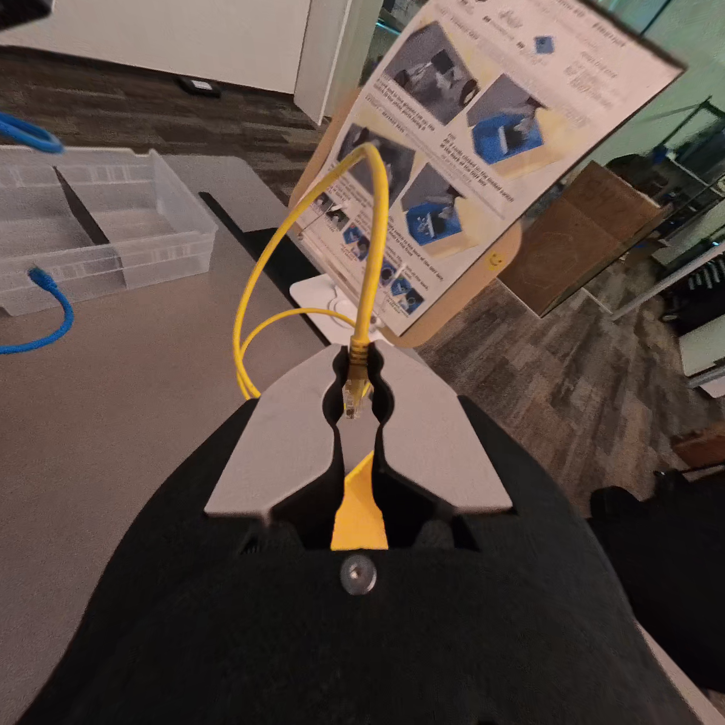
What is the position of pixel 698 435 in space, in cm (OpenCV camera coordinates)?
(238.8, 52.2, 216.1)

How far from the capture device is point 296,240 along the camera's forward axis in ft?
2.347

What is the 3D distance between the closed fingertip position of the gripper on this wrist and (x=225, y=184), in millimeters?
786

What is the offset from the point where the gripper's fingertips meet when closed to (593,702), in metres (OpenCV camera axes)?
(0.030, 0.049, -0.107)

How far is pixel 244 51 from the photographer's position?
98.12 inches

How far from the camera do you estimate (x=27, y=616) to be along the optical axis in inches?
11.01

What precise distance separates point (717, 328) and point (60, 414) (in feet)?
16.978

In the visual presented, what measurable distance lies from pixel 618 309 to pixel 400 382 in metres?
4.459

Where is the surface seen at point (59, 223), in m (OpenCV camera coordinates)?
(-0.497, -0.228, 0.499)

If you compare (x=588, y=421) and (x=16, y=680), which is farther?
(x=588, y=421)

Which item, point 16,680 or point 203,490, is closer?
point 203,490

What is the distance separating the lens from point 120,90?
201.5 centimetres

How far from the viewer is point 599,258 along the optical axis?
214.8cm

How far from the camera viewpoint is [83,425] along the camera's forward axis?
0.372m

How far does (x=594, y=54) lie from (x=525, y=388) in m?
1.887

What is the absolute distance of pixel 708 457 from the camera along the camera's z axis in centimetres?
212.2

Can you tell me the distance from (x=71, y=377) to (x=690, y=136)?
7083mm

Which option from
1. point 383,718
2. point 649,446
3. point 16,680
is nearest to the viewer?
point 383,718

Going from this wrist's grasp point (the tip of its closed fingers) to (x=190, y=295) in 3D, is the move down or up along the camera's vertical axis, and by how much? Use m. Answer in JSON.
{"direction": "up", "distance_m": 0.110}

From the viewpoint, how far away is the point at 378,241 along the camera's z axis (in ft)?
0.391

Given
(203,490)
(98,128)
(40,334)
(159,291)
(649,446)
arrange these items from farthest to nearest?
(649,446) > (98,128) > (159,291) > (40,334) > (203,490)

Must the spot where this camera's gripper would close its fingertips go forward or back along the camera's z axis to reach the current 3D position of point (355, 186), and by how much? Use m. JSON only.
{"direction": "forward", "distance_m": 0.313}

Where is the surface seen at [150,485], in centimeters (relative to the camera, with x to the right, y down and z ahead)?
(-25.5, 14.8, 36.6)

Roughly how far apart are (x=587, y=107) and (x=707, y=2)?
6.779 meters

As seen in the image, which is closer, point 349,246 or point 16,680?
point 16,680

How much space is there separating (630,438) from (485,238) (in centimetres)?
253.6

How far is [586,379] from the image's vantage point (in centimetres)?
233.7
